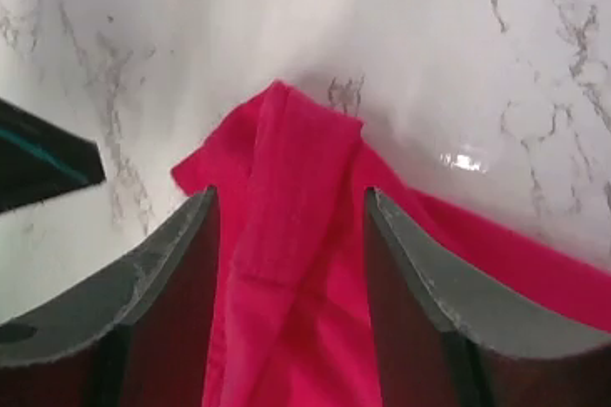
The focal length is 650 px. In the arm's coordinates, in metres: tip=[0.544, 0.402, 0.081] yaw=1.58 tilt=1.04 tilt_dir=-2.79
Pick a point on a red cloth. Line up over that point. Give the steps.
Red cloth: at (291, 391)
Where the gripper would land: (388, 199)
Offset right in the picture ≈ -0.029 m
Offset up in the picture ≈ -0.059 m
Picture right, in the arm's axes = (cos(yaw), sin(yaw)) = (cos(1.58), sin(1.58)) = (-0.009, 1.000)
Picture up, in the arm's axes = (-sin(yaw), cos(yaw)) = (-1.000, -0.009)
Move = offset right × picture right + offset up × picture up = -0.029 × (-0.009, 1.000) + (-0.059) × (-1.000, -0.009) = (0.059, -0.028) m
Goal = tip + move = (0.544, 0.402) + (0.059, -0.028) = (0.603, 0.374) m
Distance to move = √(0.059² + (-0.028)²) = 0.065 m
Lined up before moving (within 0.02 m)? 0.065 ≥ 0.02, so no
